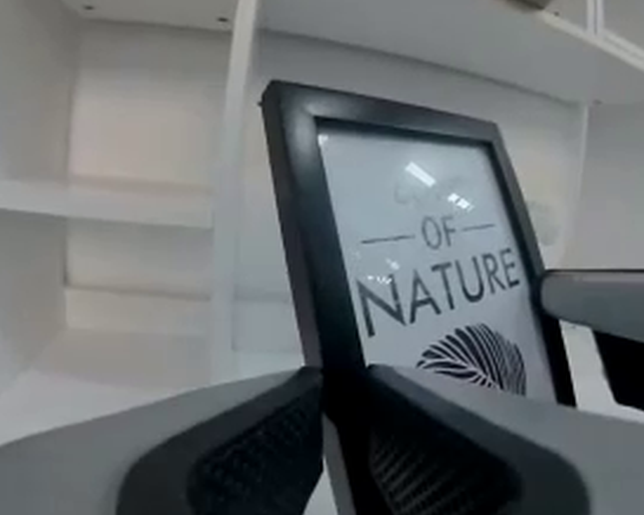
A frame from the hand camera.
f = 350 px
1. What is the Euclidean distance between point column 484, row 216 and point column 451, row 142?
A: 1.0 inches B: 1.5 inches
B
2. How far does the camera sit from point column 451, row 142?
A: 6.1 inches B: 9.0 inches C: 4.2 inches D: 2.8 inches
A
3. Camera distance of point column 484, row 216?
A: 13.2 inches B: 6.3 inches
B
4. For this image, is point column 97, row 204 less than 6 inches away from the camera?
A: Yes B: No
B
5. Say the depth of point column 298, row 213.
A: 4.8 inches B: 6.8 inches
A
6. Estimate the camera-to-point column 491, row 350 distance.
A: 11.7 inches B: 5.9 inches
B
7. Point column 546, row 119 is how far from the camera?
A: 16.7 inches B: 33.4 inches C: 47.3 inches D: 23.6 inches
D
